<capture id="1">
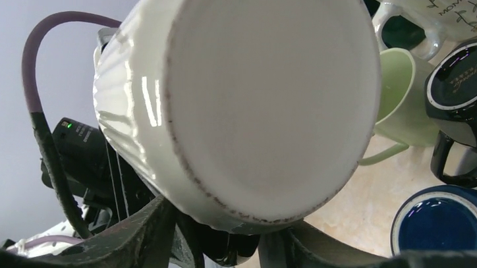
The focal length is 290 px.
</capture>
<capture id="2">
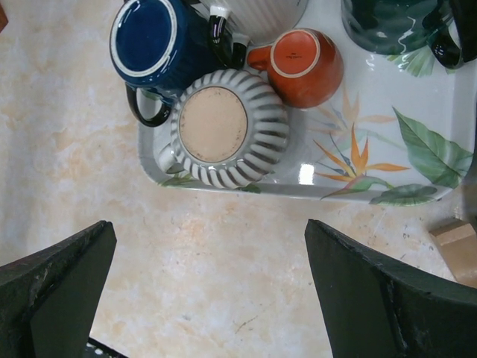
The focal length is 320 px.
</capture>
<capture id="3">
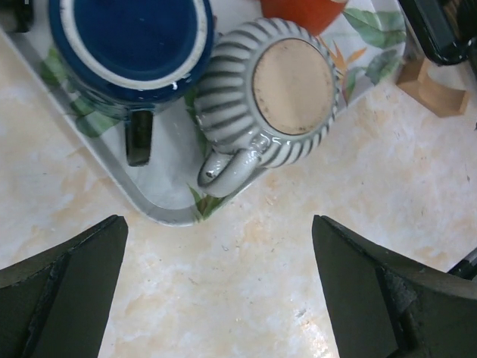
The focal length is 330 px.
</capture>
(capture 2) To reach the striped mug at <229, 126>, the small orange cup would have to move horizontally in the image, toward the left.
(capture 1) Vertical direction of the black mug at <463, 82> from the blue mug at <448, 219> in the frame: up
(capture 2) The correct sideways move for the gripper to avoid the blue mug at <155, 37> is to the right.
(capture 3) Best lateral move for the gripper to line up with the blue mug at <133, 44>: left.
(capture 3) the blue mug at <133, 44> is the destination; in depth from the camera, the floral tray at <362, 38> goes closer
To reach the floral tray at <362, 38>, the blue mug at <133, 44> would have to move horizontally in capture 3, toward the right.
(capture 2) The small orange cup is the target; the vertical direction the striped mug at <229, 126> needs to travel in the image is up.
